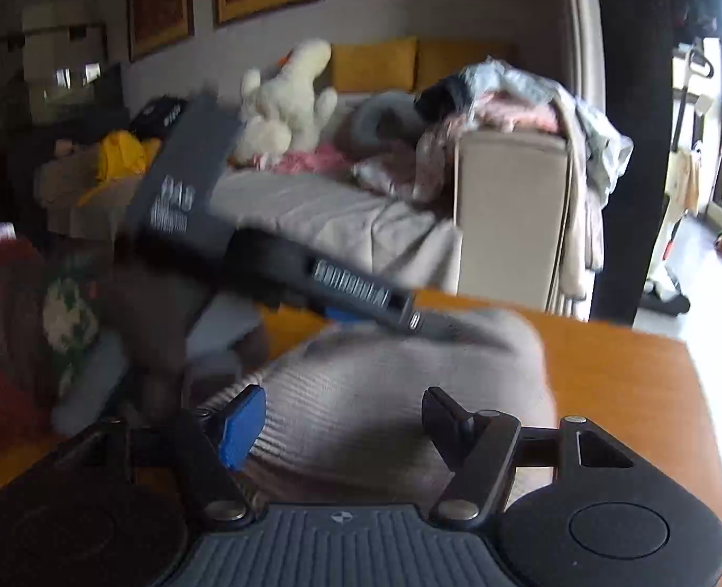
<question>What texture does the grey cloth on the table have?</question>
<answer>It has a fine ribbed texture of thin parallel lines.</answer>
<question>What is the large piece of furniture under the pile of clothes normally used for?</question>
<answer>Sitting or lounging</answer>
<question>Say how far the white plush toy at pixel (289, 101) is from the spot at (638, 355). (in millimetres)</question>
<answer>1451</answer>
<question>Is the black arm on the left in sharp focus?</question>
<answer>No, it is blurred, and the white lettering on it is smeared.</answer>
